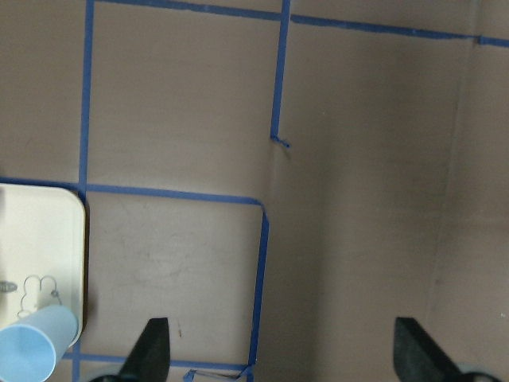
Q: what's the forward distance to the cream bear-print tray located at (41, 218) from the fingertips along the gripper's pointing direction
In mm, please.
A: 326 mm
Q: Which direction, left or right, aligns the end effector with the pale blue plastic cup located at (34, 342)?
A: left
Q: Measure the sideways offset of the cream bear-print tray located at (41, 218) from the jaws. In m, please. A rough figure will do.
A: 0.30 m left
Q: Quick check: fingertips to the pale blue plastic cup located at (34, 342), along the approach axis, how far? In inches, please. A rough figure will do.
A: 11 in
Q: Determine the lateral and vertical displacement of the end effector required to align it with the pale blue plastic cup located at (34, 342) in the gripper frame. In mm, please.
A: 284 mm left, 156 mm down
